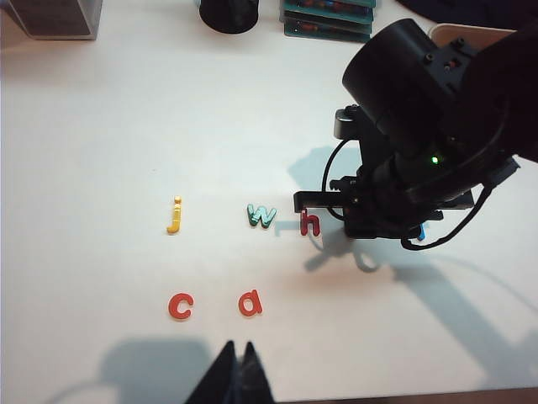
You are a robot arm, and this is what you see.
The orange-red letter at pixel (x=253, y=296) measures 2 centimeters across.
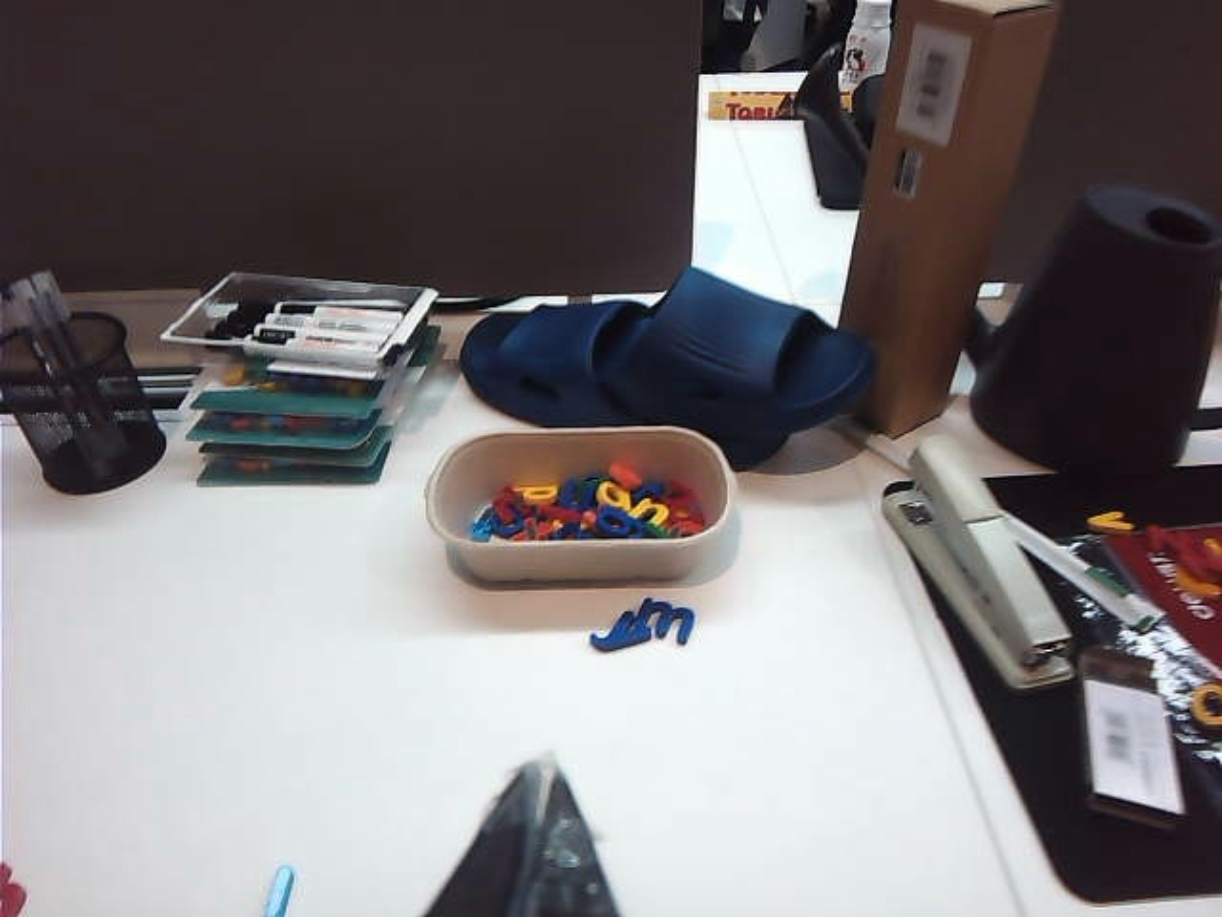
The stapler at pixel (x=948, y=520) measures 5 centimeters across.
